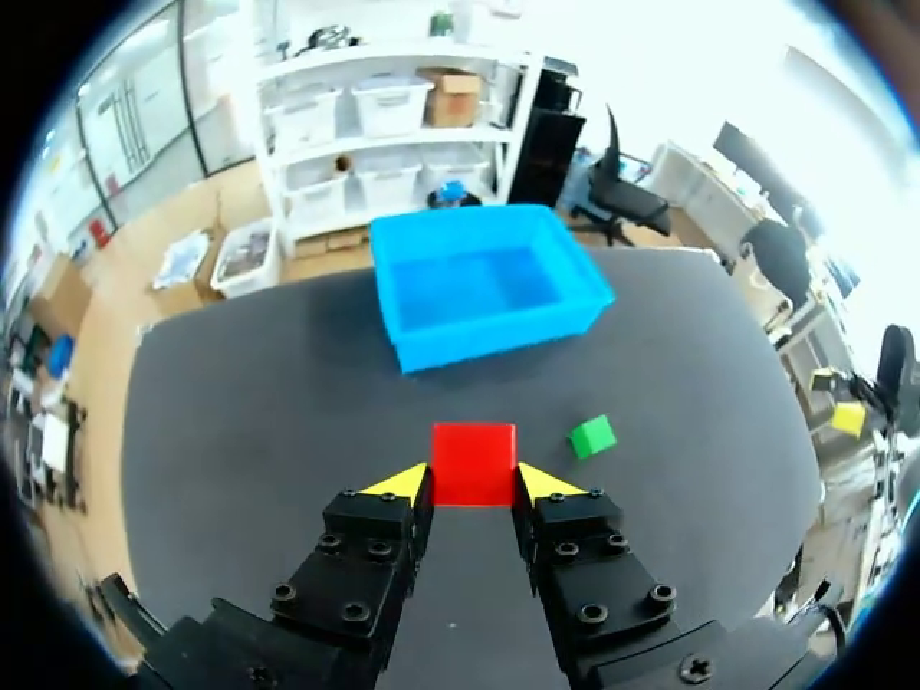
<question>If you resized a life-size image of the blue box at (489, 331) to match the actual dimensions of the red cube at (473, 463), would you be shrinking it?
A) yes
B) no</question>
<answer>A</answer>
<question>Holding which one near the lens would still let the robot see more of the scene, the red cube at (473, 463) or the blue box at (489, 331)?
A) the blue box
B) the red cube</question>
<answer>B</answer>
